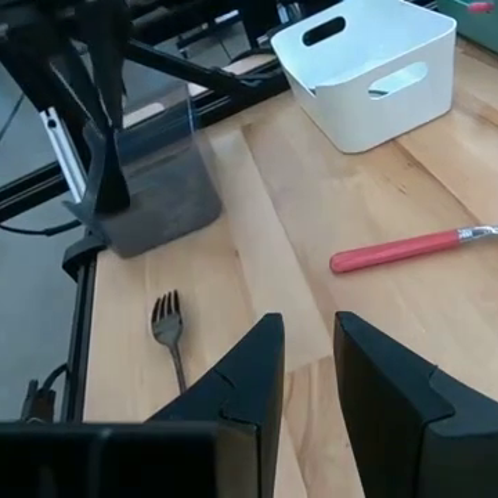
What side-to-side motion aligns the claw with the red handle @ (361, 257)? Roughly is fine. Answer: right 6cm
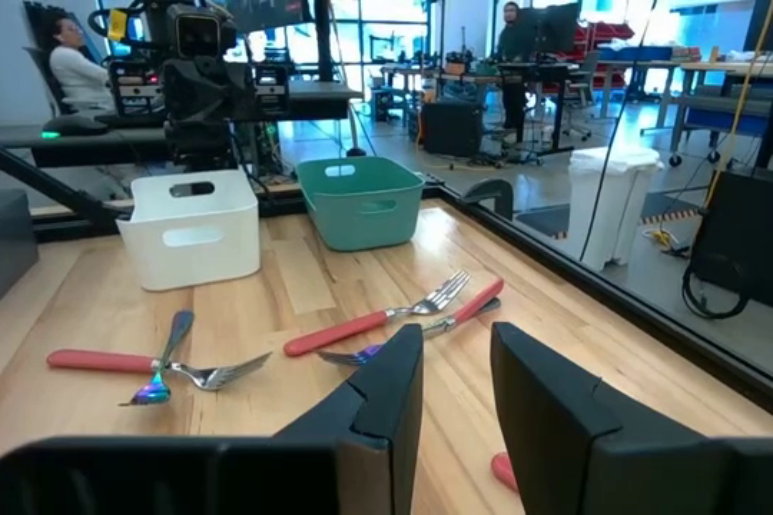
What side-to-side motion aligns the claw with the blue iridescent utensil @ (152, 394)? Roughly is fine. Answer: left 20cm
